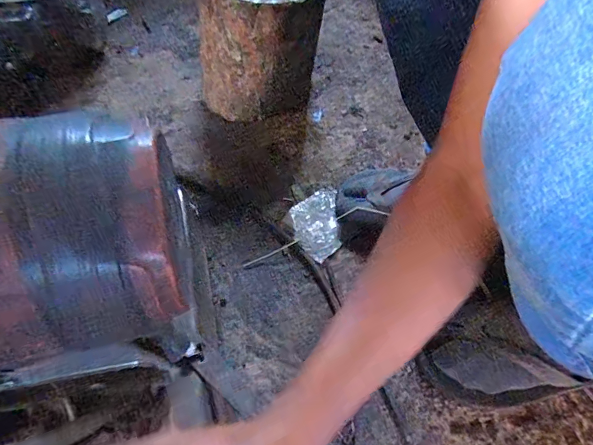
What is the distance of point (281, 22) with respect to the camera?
1.821ft

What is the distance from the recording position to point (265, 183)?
1.965ft

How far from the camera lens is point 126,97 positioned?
720mm

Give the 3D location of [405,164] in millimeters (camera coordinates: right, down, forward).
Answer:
(180, -97, 639)

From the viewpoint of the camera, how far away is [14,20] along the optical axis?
67.5cm

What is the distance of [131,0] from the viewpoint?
847 mm

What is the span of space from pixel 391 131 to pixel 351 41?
1.028 feet

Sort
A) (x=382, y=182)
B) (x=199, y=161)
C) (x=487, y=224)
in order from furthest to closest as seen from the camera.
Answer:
(x=199, y=161) → (x=382, y=182) → (x=487, y=224)

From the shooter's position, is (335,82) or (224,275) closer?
(224,275)

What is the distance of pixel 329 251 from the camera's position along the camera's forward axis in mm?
520

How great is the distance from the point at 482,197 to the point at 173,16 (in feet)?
2.92

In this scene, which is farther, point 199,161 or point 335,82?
point 335,82

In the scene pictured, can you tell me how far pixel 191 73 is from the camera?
77.1 cm

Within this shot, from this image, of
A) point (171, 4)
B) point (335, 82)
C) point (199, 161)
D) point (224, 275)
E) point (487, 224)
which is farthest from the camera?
point (171, 4)

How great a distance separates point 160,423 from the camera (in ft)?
1.11

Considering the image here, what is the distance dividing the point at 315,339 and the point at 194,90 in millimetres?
524

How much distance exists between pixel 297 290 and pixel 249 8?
0.38 m

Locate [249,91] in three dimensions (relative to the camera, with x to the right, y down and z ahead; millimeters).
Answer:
(-75, -211, 635)

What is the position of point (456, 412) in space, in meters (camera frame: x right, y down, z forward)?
(0.171, 0.202, 0.408)

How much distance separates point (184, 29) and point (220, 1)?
0.42 meters

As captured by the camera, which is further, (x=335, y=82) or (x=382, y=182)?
(x=335, y=82)

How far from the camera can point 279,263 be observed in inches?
20.06

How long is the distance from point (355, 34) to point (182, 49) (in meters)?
0.39
